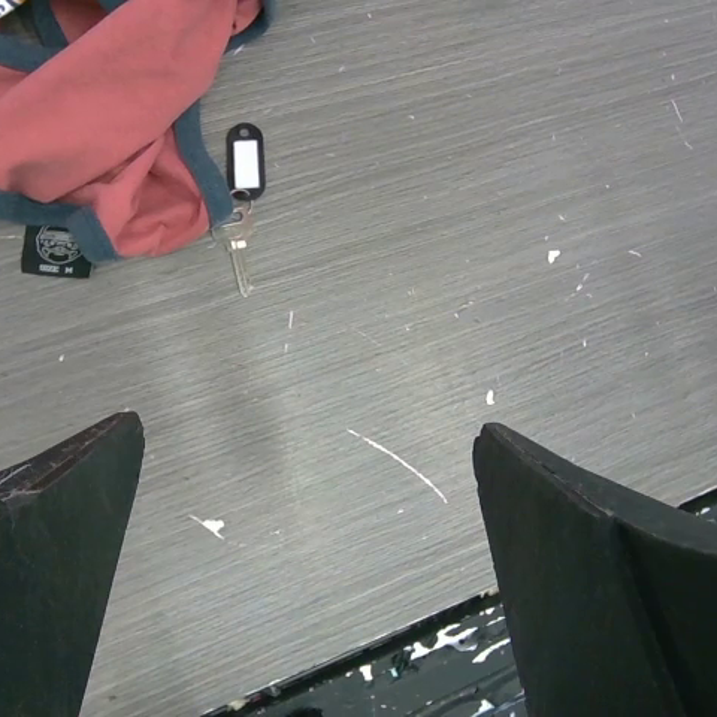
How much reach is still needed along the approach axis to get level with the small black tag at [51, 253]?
About 16.9 centimeters, forward only.
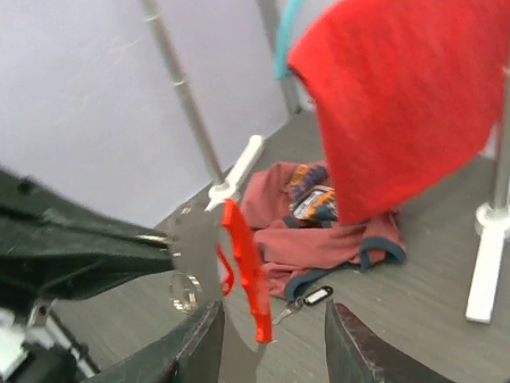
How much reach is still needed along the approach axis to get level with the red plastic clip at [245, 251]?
About 11.0 centimeters, forward only.
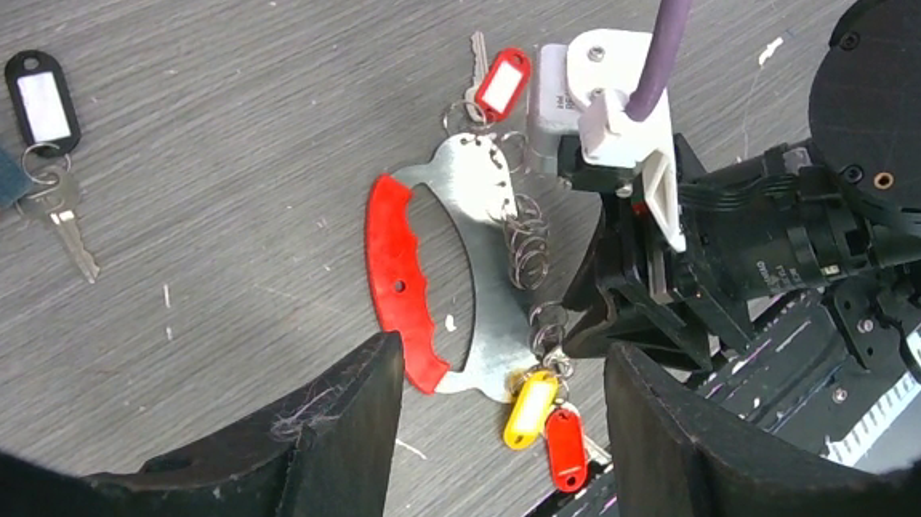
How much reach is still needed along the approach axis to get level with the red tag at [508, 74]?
About 24.0 centimeters, forward only.
